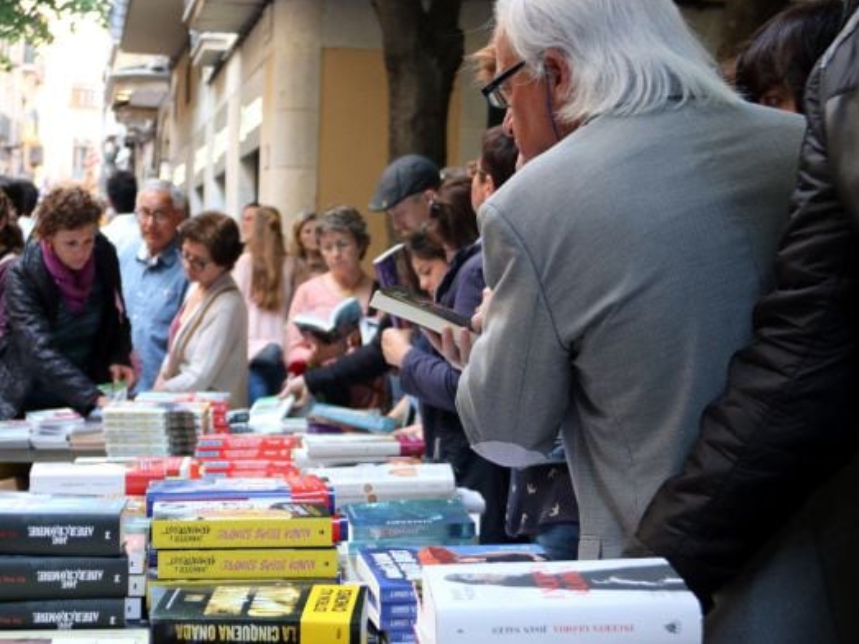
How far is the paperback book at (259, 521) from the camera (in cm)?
322.5
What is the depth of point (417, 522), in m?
3.625
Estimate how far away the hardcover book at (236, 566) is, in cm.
322.5
